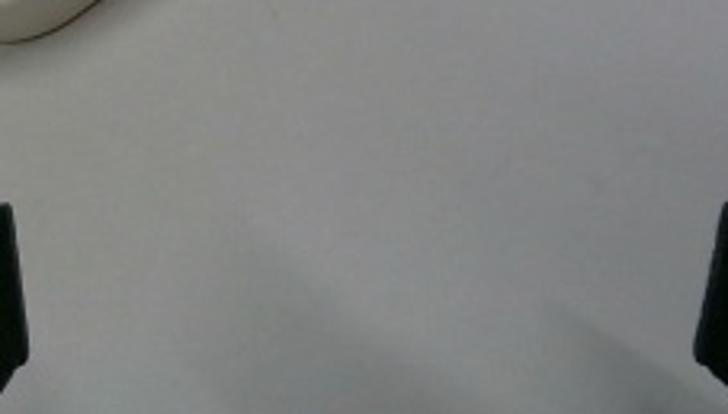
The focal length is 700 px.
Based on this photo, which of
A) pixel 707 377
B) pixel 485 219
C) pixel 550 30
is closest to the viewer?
pixel 707 377

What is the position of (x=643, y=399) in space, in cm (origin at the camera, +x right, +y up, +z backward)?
(4.3, -3.0, -11.6)

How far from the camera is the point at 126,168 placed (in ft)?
0.518

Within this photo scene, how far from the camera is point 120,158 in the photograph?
0.160 m

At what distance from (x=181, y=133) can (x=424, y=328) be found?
0.249ft

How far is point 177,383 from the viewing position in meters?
0.125

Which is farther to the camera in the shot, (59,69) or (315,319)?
(59,69)

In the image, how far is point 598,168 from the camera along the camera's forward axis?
14.2 cm

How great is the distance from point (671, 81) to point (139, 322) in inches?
4.76

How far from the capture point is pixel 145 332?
0.132 metres

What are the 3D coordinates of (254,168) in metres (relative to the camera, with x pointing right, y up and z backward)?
(-0.024, 0.009, -0.153)

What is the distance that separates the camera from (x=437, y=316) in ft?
0.418

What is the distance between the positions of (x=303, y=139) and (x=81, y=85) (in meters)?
0.067

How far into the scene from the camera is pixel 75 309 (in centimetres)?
13.7

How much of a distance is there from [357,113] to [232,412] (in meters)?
0.072

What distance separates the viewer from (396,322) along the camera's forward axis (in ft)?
0.419

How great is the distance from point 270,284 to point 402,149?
0.041m

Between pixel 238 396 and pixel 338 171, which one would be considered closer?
pixel 238 396

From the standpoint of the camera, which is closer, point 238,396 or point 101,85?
point 238,396

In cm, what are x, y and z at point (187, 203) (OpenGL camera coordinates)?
(-3.9, 0.1, -14.9)

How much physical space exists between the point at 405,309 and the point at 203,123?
69 mm

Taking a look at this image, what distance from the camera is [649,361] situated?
119 mm

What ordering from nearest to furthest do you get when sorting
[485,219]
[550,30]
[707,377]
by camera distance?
[707,377] < [485,219] < [550,30]
